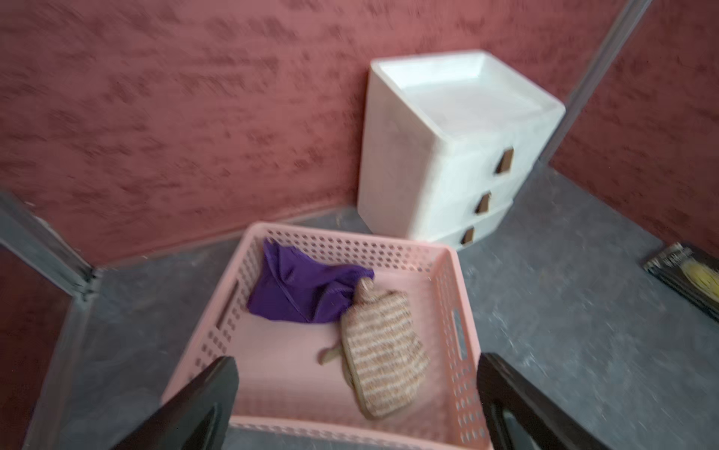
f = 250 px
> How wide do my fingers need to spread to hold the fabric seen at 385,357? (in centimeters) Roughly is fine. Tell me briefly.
Maybe 10 centimeters.
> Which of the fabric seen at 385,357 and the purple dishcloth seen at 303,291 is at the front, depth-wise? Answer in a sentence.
The fabric is the nearer one.
